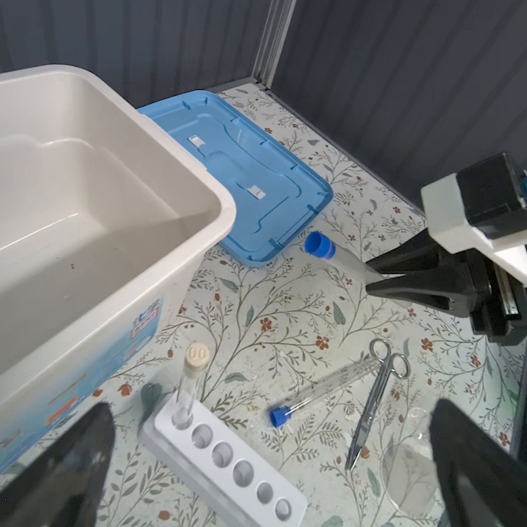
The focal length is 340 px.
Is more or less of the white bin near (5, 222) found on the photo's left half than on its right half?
more
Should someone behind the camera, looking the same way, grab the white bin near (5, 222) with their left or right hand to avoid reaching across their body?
left
